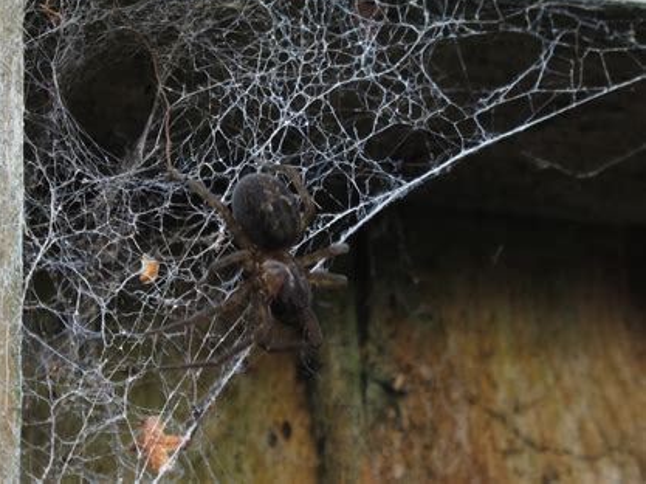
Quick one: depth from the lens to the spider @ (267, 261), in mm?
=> 206 mm.
